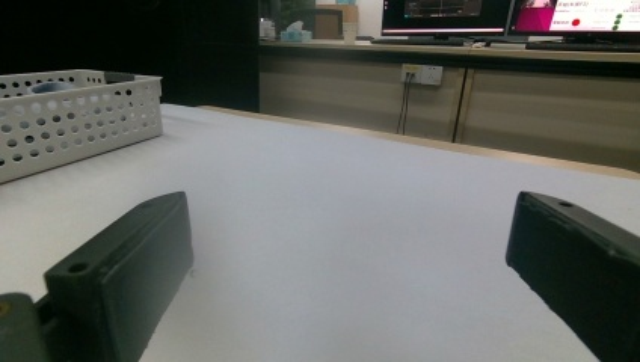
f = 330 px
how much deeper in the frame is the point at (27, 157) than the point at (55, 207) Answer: 5.2cm
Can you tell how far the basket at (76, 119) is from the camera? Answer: 37.9cm
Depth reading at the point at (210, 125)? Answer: 53.9cm
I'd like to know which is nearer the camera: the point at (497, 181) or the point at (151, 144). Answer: the point at (497, 181)
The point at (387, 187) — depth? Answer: 33.8cm
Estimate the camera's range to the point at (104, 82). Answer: 52.1cm
